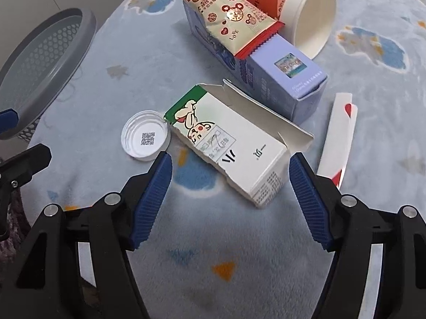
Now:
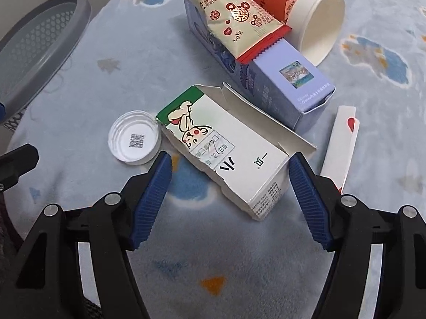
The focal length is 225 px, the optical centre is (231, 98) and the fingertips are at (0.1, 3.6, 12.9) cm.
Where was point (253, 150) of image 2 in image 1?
[253, 142]
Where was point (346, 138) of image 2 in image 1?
[344, 124]
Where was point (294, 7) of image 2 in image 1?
[285, 3]
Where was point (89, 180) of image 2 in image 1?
[104, 179]
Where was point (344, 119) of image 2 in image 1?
[341, 105]
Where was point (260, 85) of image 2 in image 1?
[258, 78]
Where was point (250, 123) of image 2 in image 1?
[250, 116]
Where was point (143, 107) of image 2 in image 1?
[152, 107]
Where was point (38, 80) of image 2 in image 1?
[50, 91]
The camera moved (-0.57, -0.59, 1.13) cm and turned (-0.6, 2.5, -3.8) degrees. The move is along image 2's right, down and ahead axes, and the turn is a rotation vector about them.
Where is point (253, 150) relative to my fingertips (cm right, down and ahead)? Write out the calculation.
Same point in image 1: (253, 142)
Lens distortion: too large to triangulate
Depth by eye ≈ 12.2 cm
Right of the camera = (x − centre x) × depth ÷ focal length = (253 − 231) × 12.2 ÷ 225 = 1.2 cm
Down from the camera = (y − centre y) × depth ÷ focal length = (150 − 98) × 12.2 ÷ 225 = 2.8 cm
Offset = (right, down, depth) − fingertips = (1.2, 2.8, 12.2) − (0.1, 3.6, 12.9) = (1.1, -0.8, -0.7) cm
If I closed now, would that point be between the fingertips? yes
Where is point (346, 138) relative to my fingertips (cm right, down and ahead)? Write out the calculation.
Same point in image 1: (344, 124)
Lens distortion: too large to triangulate
Depth by eye ≈ 13.7 cm
Right of the camera ≈ 7.8 cm
Down from the camera ≈ 2.7 cm
Offset = (right, down, depth) − fingertips = (7.8, 2.7, 13.7) − (0.1, 3.6, 12.9) = (7.7, -0.9, 0.8) cm
If I closed now, would that point be between the fingertips? no
